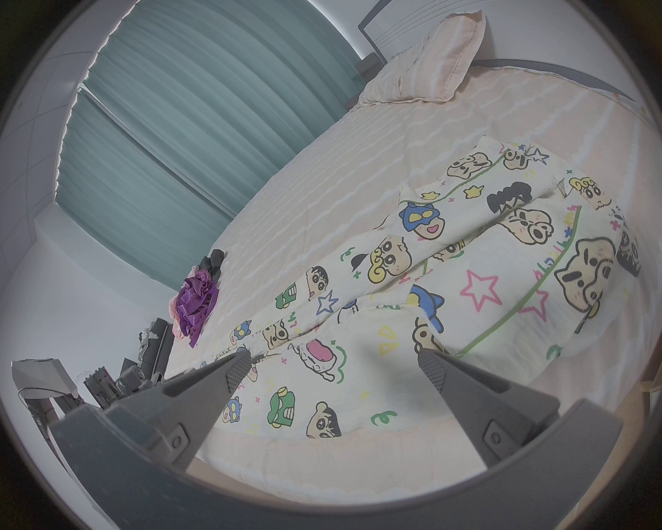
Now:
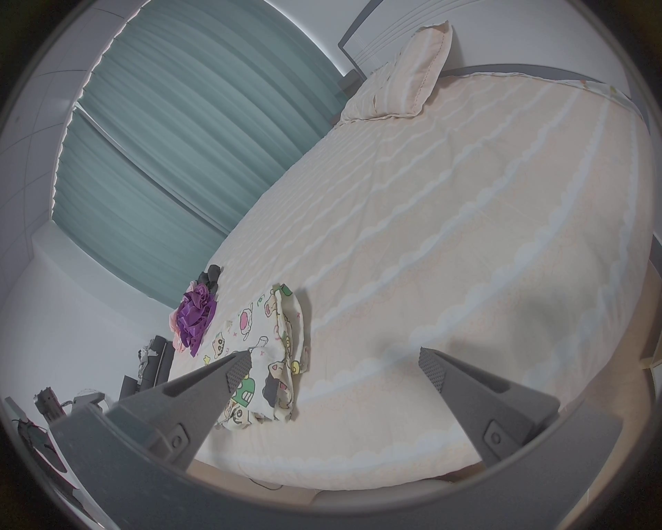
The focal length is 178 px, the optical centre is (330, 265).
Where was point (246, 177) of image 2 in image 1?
[254, 160]
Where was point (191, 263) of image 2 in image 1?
[195, 246]
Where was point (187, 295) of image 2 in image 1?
[188, 281]
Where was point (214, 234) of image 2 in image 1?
[219, 217]
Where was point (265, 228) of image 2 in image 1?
[274, 213]
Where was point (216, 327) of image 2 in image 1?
[217, 317]
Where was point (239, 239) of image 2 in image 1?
[245, 224]
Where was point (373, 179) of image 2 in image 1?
[406, 162]
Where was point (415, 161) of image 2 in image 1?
[456, 146]
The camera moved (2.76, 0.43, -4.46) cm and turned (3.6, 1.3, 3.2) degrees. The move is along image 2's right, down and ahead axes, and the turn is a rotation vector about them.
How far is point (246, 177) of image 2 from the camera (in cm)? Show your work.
In image 1: (254, 160)
Lens distortion: too large to triangulate
Depth ≈ 136.4 cm
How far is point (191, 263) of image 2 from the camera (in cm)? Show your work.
In image 1: (195, 246)
Lens distortion: too large to triangulate
Depth ≈ 169.3 cm
